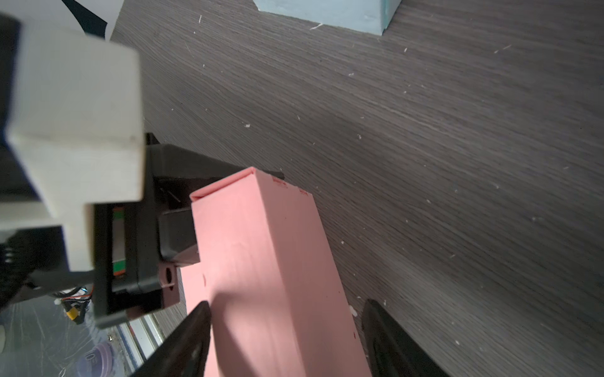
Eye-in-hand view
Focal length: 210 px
Estimate how far the light blue box at x=366, y=16 sits to the left or right of the gripper tips. -> right by 6.4 cm
How far must the end effector travel sideways and vertically to aim directly at the pink paper box at x=265, y=276? -> left by 0.9 cm and up by 1.8 cm
How far is the light blue box at x=366, y=16 in front of your fingers, counting only the gripper's forward direction? -> 14.4 cm
How far is the light blue box at x=366, y=16 displaced vertically from the end effector's aim, in the end effector frame? -> up by 12.7 cm
